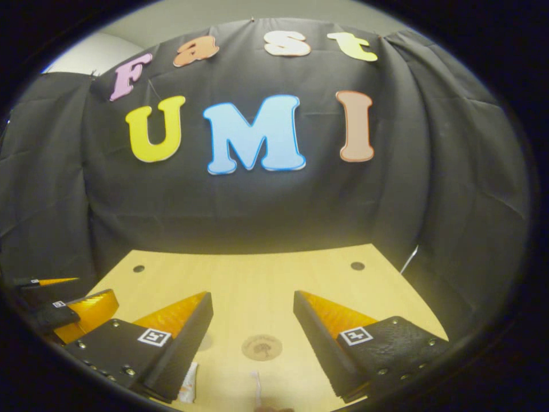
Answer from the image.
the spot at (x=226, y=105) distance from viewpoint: 55 cm.
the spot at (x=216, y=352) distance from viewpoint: 27 cm.
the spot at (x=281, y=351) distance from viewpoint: 28 cm.
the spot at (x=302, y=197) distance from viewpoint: 65 cm.
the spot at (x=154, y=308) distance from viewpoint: 38 cm.
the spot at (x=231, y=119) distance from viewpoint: 57 cm.
